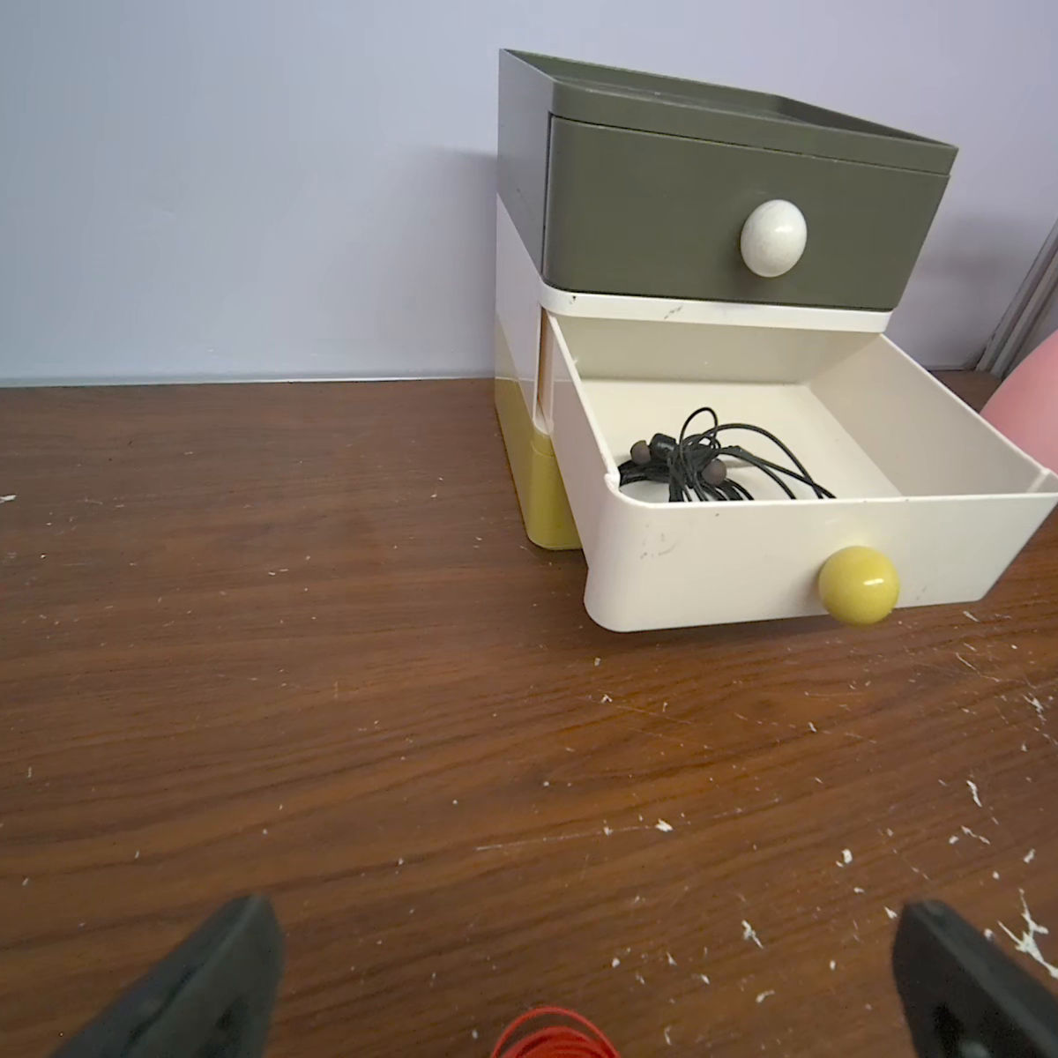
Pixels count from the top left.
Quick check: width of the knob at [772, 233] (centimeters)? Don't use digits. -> Three centimetres.
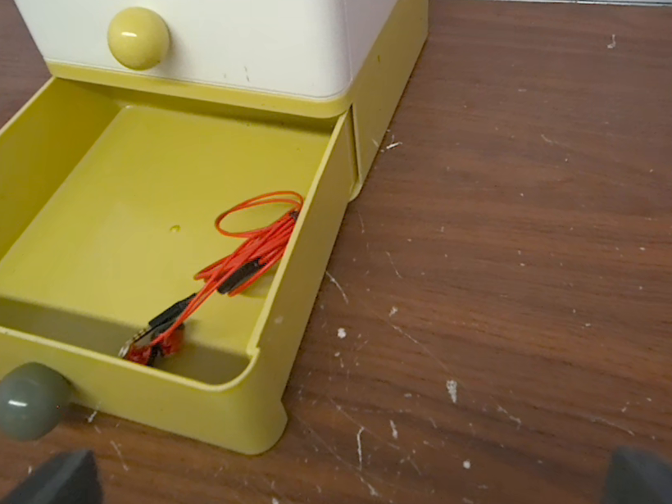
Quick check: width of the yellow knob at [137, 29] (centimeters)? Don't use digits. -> Three centimetres.
